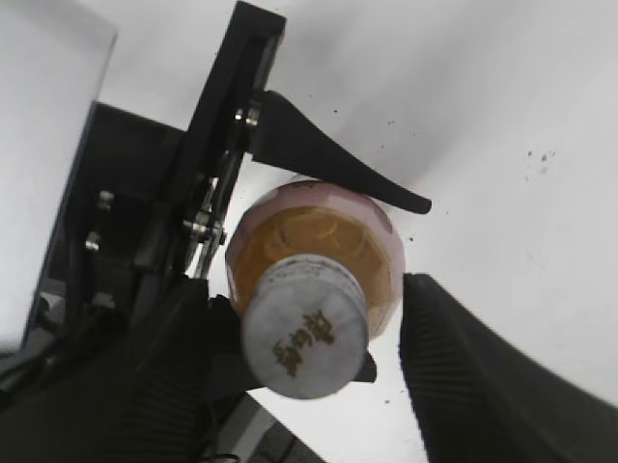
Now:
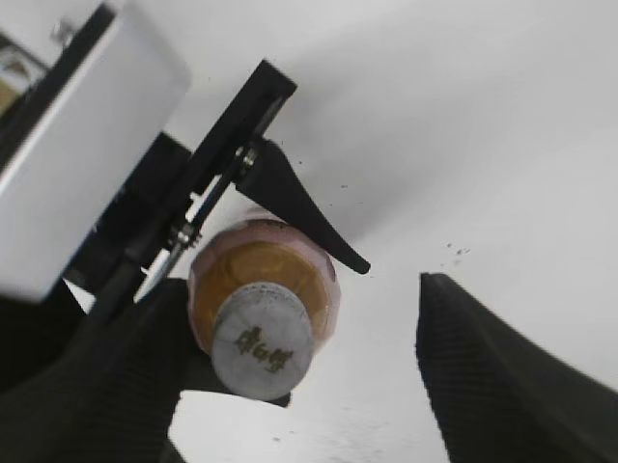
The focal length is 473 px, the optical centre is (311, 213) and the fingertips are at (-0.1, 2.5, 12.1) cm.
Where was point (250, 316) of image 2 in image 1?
[279, 303]
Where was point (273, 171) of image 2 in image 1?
[284, 126]
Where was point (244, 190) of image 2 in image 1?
[258, 156]
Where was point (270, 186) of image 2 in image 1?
[286, 144]
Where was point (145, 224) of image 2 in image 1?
[148, 226]
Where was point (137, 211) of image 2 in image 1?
[135, 215]
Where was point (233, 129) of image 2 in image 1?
[225, 91]
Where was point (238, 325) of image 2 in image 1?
[268, 315]
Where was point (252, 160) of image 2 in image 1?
[256, 120]
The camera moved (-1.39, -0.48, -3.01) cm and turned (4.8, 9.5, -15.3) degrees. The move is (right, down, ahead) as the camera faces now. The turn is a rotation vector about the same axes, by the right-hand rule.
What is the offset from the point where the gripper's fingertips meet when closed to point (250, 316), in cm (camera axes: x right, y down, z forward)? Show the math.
In image 1: (279, 303)
Lens distortion: small
Corrected for the turn = (279, 303) rotated by (-4.8, -9.5, 15.3) degrees = (169, 325)
Disparity in x = 169 - 250 = -81 px
Pixels from centre = 169 - 311 = -142 px
Depth = (focal length × move right - pixels from centre × move ahead) / disparity = (473 × (-1.39) - (-142) × (-3.01)) / (-81) = (-657.47 - 427.42) / (-81) = -1084.89 / (-81) = 13.4 cm
Right of the camera = (x - centre x) × depth / focal length = (250 - 311) × 13.4 / 473 = -1.7 cm
Down from the camera = (y - centre y) × depth / focal length = (316 - 213) × 13.4 / 473 = 2.9 cm
From the fingertips = (right, down, depth) - fingertips = (-1.7, 2.9, 13.4) - (-0.1, 2.5, 12.1) = (-1.6, 0.4, 1.3) cm
Would closing now pinch that exact spot? maybe
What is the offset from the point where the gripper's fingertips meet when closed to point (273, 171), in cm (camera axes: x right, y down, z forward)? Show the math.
In image 1: (284, 126)
Lens distortion: small
Corrected for the turn = (284, 126) rotated by (-4.8, -9.5, 15.3) degrees = (225, 150)
Disparity in x = 225 - 273 = -48 px
Pixels from centre = 225 - 311 = -86 px
Depth = (focal length × move right - pixels from centre × move ahead) / disparity = (473 × (-1.39) - (-86) × (-3.01)) / (-48) = (-657.47 - 258.86) / (-48) = -916.33 / (-48) = 19.1 cm
Right of the camera = (x - centre x) × depth / focal length = (273 - 311) × 19.1 / 473 = -1.5 cm
Down from the camera = (y - centre y) × depth / focal length = (171 - 213) × 19.1 / 473 = -1.7 cm
From the fingertips = (right, down, depth) - fingertips = (-1.5, -1.7, 19.1) - (-0.1, 2.5, 12.1) = (-1.4, -4.2, 7.0) cm
Would closing now pinch that exact spot? no
